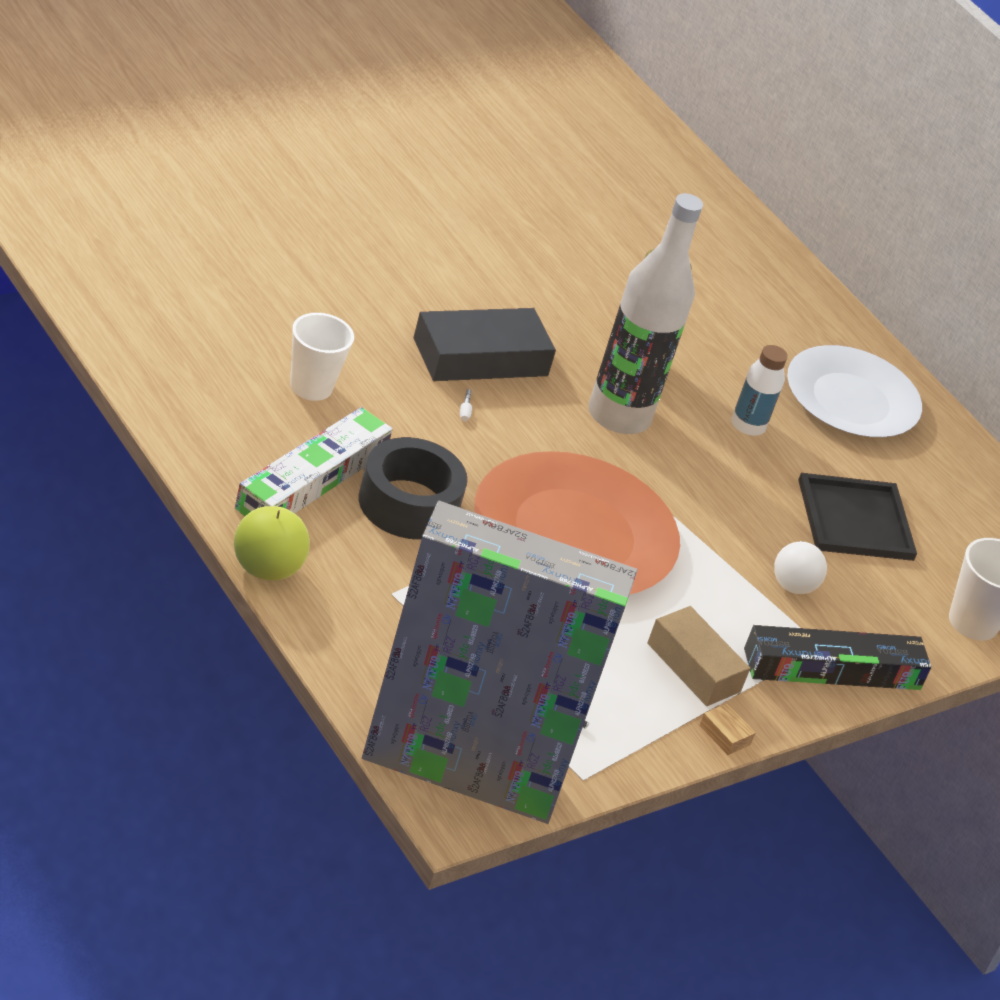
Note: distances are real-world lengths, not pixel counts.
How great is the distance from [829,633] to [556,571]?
1.690 ft

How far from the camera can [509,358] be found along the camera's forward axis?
295.0cm

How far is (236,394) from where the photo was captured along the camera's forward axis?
284.4 centimetres

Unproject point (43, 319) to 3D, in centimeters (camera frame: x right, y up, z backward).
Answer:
(-51.2, 20.2, -289.1)

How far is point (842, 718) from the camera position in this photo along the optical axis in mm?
2674

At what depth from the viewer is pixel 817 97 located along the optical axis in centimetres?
323.0

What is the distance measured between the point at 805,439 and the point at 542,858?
0.68 meters

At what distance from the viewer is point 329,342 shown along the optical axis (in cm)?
287.2

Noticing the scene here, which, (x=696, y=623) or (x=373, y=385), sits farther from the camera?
(x=373, y=385)

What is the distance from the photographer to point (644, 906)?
3.29m

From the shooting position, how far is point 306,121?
3270mm

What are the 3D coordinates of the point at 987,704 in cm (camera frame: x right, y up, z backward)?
(60.7, -25.5, -320.9)

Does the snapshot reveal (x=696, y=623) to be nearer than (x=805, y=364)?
Yes

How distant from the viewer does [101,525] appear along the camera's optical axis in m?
3.58

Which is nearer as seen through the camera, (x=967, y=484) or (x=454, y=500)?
(x=454, y=500)

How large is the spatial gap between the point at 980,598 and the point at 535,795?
0.60 m

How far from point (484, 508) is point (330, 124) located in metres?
0.73
